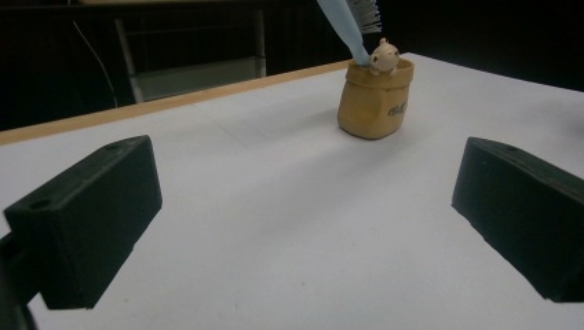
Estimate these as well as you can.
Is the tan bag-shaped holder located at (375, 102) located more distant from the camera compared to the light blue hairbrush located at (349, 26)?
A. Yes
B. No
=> A
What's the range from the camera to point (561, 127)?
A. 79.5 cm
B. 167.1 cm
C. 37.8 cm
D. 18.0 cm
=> C
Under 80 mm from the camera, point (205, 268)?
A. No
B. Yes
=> A
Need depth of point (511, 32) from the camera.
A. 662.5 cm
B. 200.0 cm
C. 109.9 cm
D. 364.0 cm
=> C
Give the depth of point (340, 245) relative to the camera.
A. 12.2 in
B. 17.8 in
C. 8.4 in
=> C
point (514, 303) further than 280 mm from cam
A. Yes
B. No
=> B
